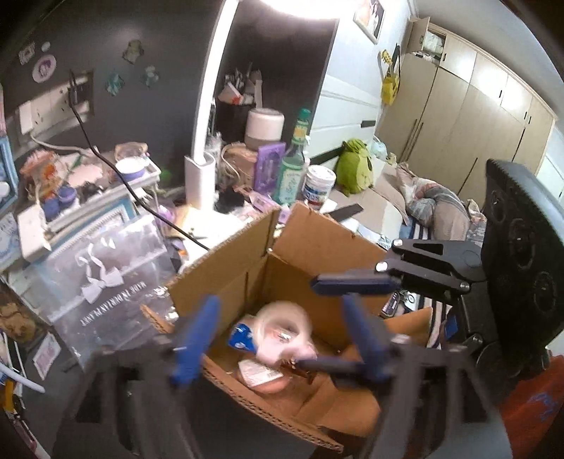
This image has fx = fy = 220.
Estimate how far the open brown cardboard box at (219, 268) lies from the surface at (194, 103) in the physical scene. Report lengths in inches. It comes to 17.3 inches.
Estimate how far the surface at (454, 176) lies from the surface at (243, 62) in the physical scene. Report lengths in inches. It comes to 103.1 inches.
Estimate how far the surface at (290, 401) lies from the surface at (297, 237) in the physical scene. Report lengths in inches. It comes to 8.3 inches.
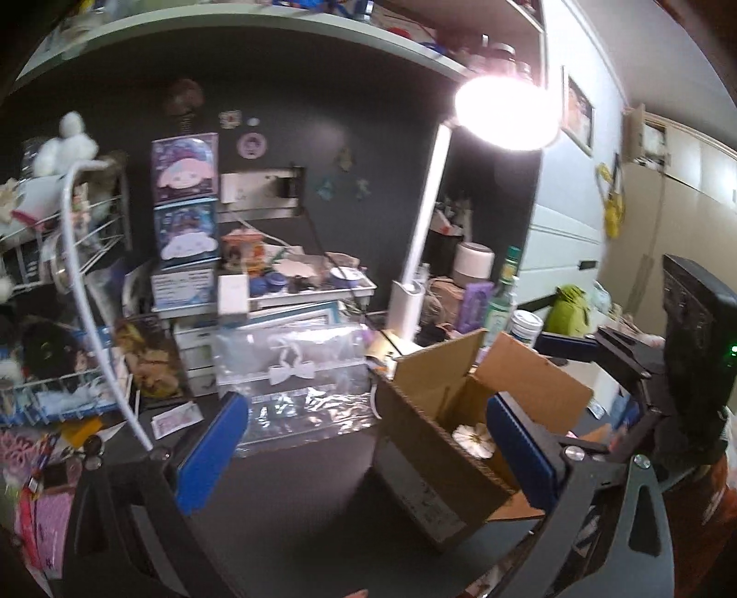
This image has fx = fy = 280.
Estimate how far the surface at (332, 453) lies from the dark desk at (300, 506) in the physical scene. Report lengths in inches. It comes to 3.6 inches.
Estimate how far the surface at (262, 219) lies from the surface at (158, 442) in the physical scene. Report lengths in inches. It comes to 16.8 inches.
Estimate how far the surface at (166, 292) lies from the surface at (401, 339) in the physical scene. Report lengths in inches. It comes to 16.7 inches.
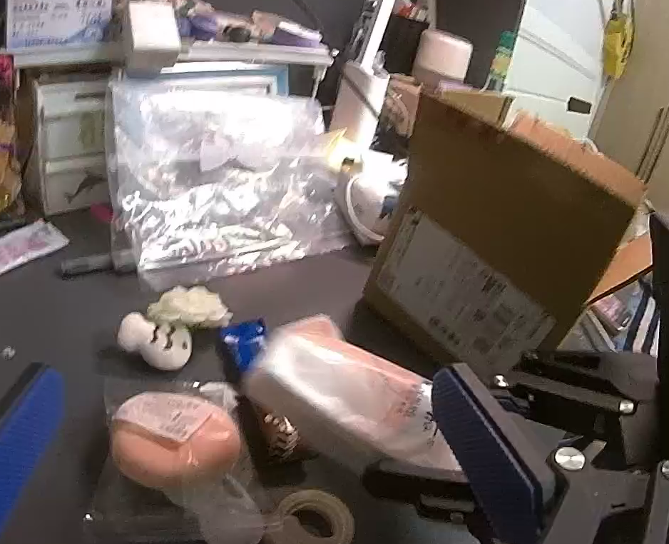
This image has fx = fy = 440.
Estimate how far the cardboard box at (501, 227) lies from the surface at (448, 119) in the physical scene. Report lengths in inches. It comes to 2.8 inches.
Estimate how far the surface at (268, 400) lies from the tape roll at (312, 527) in the physical scene. Report lengths in inches. It comes to 3.1 inches.
Estimate how far the bagged pink sponge at (172, 437) lies from the pale flower at (190, 307) in the physical scene. Report lengths in inches. It comes to 3.8 inches.
